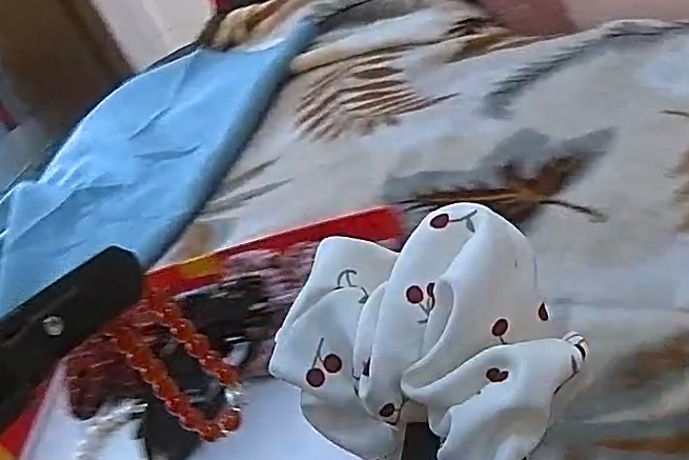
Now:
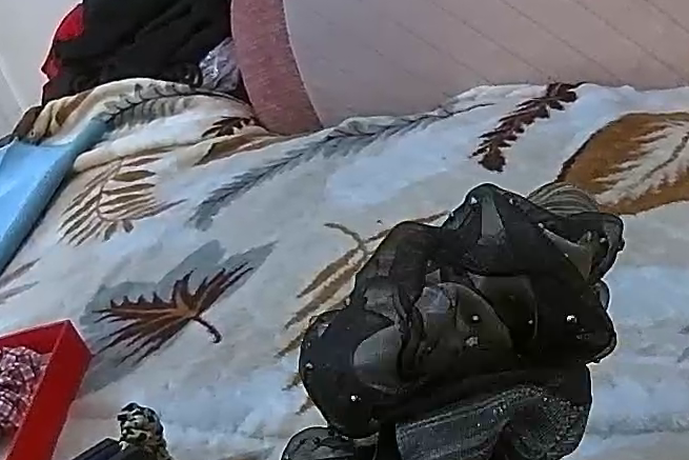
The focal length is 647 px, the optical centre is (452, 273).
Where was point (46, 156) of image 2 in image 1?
[247, 61]
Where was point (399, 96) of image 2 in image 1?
[659, 2]
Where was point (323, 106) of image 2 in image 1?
[579, 8]
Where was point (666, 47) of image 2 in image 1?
out of view
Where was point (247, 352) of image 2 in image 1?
[644, 229]
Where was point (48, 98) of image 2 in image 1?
[229, 8]
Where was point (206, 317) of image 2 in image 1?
[566, 199]
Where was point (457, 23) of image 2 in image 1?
out of view
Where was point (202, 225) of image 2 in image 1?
[500, 115]
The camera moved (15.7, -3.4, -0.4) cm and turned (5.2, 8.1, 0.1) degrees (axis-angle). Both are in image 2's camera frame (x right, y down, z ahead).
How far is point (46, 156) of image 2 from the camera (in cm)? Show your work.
In image 1: (247, 61)
Lens distortion: too large to triangulate
Estimated depth ≈ 62.2 cm
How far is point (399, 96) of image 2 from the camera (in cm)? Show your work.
In image 1: (659, 2)
Lens distortion: too large to triangulate
Estimated depth ≈ 55.4 cm
